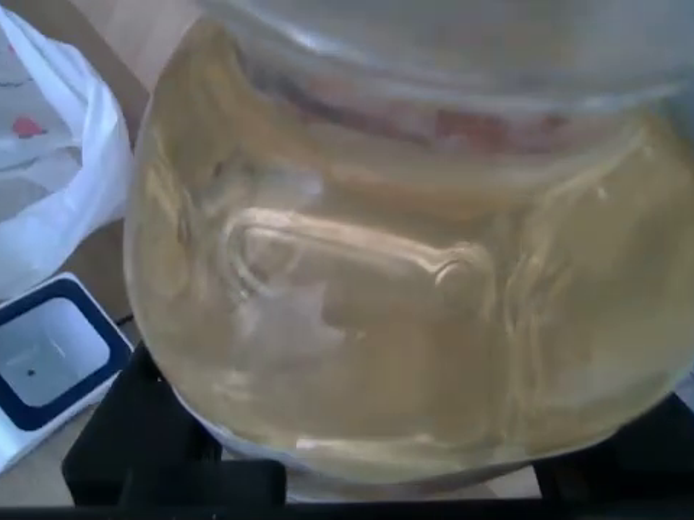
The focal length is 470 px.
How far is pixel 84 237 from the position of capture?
44.9 cm

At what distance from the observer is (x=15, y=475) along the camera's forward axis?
12.86 inches

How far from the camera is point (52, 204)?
0.413 meters

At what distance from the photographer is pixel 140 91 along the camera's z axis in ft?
1.841

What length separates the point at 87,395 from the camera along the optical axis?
0.373 meters

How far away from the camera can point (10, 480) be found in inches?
12.73
